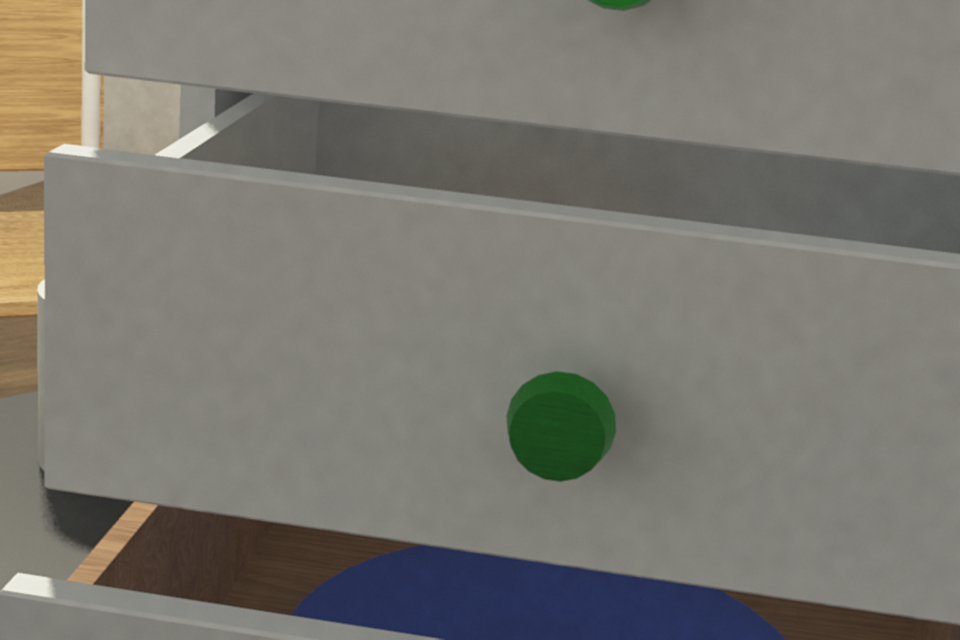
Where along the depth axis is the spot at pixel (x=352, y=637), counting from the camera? 0.434 metres
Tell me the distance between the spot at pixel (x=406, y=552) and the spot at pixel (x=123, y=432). 0.224 metres
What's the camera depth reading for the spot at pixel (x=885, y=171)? 0.659 metres
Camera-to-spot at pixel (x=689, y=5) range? 0.423 metres
